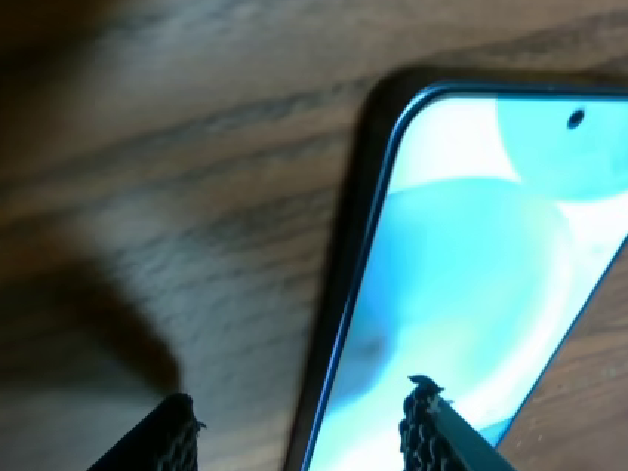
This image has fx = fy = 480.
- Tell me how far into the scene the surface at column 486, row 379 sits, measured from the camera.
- Roughly 5.2 inches.
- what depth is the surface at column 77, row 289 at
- Looks like 3.0 inches.
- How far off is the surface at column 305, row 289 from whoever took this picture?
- 3.9 inches or so.
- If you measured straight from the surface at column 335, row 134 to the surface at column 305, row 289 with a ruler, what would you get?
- About 1.3 inches apart.
